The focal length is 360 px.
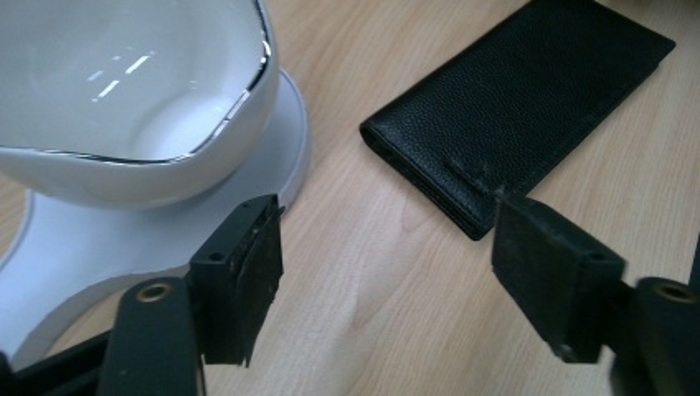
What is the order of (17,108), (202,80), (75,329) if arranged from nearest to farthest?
(17,108)
(75,329)
(202,80)

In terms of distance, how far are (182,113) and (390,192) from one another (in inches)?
5.44

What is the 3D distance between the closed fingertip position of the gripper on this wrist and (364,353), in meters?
0.085

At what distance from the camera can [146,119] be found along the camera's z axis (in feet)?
0.716

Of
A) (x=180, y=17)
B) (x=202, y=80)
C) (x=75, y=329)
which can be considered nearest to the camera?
(x=75, y=329)

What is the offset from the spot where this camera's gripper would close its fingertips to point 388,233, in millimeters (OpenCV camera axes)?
(11, 12, 82)

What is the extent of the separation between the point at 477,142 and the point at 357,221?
81 millimetres

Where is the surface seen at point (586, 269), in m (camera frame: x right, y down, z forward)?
(0.046, 0.014, 0.069)

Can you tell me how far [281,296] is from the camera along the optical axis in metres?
0.182

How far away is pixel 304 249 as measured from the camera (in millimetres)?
193

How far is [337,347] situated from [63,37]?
0.203 m

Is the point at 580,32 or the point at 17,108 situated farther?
the point at 580,32

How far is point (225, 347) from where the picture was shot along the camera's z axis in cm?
7.5

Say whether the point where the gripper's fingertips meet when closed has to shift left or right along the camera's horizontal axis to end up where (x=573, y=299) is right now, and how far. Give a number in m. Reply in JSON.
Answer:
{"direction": "right", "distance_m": 0.036}

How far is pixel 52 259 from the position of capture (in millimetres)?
187

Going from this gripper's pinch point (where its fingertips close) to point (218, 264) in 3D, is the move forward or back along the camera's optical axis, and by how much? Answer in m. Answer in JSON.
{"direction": "back", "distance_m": 0.044}

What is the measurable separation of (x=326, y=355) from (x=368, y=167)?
0.349 ft

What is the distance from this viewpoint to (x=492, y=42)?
23.7 centimetres

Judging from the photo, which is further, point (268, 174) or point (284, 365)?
point (268, 174)

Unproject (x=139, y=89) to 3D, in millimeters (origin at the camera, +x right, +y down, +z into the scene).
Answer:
(-127, -65, 214)

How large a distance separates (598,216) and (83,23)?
0.288 meters

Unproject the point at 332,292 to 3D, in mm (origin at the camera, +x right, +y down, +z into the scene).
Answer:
(-9, 48, 182)

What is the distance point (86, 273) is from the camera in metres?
0.182

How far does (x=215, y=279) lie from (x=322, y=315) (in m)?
0.115

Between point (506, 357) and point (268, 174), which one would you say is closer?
point (506, 357)

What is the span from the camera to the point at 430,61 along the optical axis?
0.832 feet

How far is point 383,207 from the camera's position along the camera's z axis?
7.98 inches
